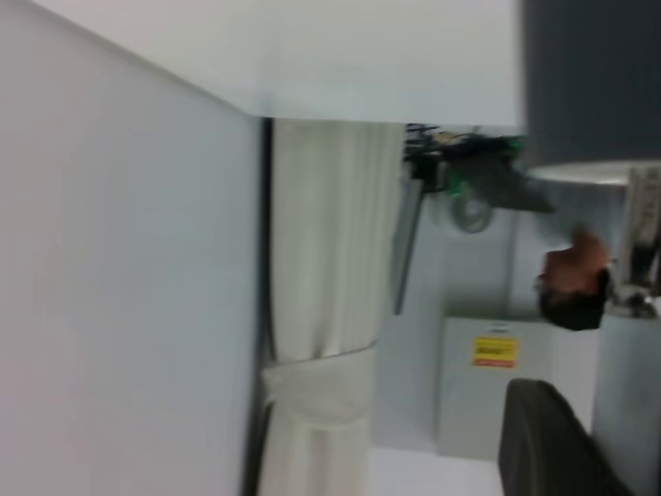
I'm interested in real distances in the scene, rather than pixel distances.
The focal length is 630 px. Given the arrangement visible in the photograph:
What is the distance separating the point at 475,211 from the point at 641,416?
99.98 inches

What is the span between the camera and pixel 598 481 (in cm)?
8.6

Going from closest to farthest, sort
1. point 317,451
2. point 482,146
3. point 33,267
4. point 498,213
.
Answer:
point 33,267 < point 317,451 < point 482,146 < point 498,213

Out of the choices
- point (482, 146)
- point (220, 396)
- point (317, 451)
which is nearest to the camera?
point (220, 396)

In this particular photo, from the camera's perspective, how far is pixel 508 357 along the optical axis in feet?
9.181

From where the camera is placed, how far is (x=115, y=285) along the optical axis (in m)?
0.454

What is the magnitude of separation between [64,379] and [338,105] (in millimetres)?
341

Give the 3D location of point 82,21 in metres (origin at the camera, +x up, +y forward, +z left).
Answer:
(0.130, 0.355, 0.136)

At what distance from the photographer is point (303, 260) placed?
799 mm

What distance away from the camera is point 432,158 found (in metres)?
1.742

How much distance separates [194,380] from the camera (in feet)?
2.049

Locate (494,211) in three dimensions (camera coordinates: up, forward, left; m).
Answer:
(0.177, 2.650, -0.711)

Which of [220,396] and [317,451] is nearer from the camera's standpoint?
[220,396]

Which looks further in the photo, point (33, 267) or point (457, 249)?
point (457, 249)

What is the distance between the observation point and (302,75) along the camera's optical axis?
475mm

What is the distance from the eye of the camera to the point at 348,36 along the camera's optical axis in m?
0.360

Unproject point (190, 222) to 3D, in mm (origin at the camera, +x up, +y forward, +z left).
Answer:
(28, 573, 123)

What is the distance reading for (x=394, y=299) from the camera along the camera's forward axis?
180.0 centimetres

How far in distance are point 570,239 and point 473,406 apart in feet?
4.360

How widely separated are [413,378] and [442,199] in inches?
33.75

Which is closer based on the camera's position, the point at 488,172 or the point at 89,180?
the point at 89,180

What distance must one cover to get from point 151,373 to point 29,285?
0.187 metres

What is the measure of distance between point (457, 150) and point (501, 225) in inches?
46.28
